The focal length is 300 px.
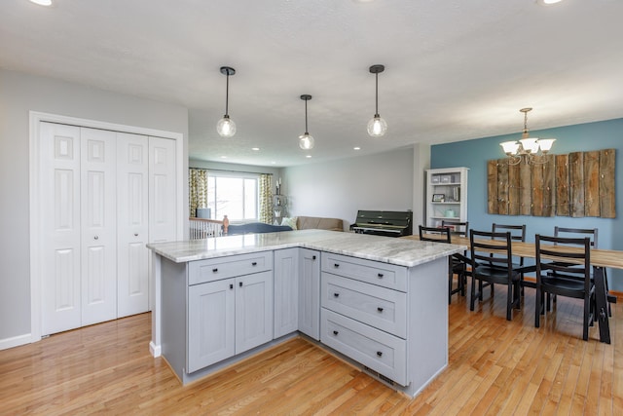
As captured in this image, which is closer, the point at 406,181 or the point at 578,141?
the point at 578,141

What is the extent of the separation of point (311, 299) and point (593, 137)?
14.8 ft

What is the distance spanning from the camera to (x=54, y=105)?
2.70 m

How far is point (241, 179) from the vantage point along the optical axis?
907 centimetres

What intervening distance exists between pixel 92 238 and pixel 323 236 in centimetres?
230

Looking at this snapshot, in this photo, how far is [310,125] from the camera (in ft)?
14.0

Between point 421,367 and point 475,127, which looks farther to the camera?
point 475,127

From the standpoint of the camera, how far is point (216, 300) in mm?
2088

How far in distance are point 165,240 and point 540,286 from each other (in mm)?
4004

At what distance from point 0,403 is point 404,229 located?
18.8ft

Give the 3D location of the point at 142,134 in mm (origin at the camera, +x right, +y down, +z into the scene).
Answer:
(-1819, -786, 3203)

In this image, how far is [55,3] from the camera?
5.37ft

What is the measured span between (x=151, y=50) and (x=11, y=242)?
2.04 meters

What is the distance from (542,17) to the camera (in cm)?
175

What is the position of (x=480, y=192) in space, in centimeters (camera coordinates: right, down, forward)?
(294, -27, 518)

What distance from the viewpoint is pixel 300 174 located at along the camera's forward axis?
9.02 m

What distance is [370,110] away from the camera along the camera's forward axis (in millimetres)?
3549

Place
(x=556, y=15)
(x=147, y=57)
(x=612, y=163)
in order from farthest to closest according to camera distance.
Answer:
(x=612, y=163) → (x=147, y=57) → (x=556, y=15)

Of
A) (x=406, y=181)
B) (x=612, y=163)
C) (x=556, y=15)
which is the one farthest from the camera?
(x=406, y=181)

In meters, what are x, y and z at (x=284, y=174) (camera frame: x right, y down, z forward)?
(-0.86, -1.07, 9.59)

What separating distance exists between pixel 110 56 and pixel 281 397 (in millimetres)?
2731

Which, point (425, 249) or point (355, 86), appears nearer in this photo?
point (425, 249)

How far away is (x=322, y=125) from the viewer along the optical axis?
168 inches
